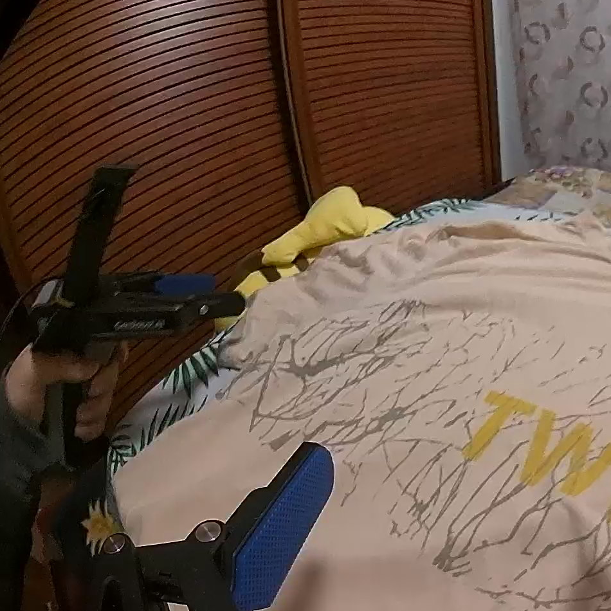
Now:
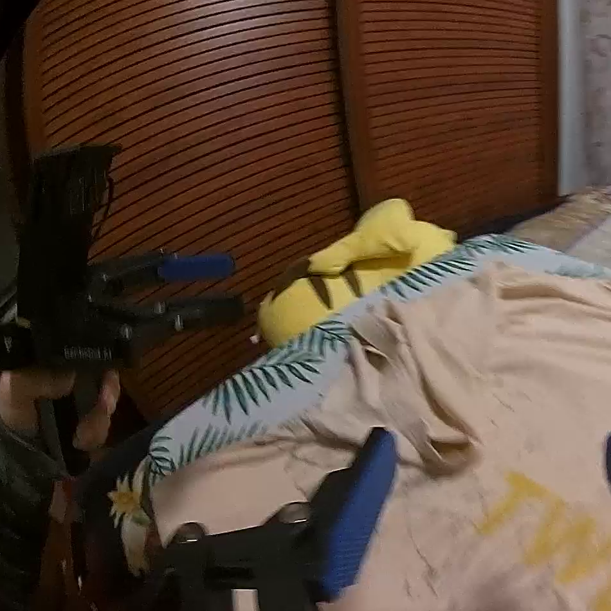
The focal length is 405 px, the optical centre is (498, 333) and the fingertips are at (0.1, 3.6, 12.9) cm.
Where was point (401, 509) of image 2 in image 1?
[377, 444]
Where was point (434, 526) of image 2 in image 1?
[416, 458]
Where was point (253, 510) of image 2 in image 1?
[216, 477]
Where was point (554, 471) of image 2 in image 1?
[537, 387]
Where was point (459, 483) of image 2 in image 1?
[438, 411]
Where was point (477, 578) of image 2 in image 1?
[473, 506]
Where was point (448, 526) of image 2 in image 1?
[432, 456]
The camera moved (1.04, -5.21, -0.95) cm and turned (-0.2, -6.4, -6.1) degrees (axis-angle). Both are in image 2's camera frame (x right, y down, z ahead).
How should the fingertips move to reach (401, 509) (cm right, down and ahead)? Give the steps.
In image 1: (377, 444)
Lens distortion: too large to triangulate
Depth by eye ≈ 21.9 cm
Right of the camera ≈ -5.8 cm
Down from the camera ≈ 10.4 cm
Offset = (right, down, depth) - fingertips = (-5.8, 10.4, 21.9) - (0.1, 3.6, 12.9) = (-5.9, 6.8, 9.0) cm
Between the fingers? no
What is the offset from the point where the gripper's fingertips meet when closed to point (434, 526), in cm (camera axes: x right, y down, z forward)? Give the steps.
In image 1: (416, 458)
Lens distortion: too large to triangulate
Depth by eye ≈ 21.1 cm
Right of the camera ≈ -3.7 cm
Down from the camera ≈ 11.0 cm
Offset = (right, down, depth) - fingertips = (-3.7, 11.0, 21.1) - (0.1, 3.6, 12.9) = (-3.8, 7.4, 8.2) cm
Between the fingers? no
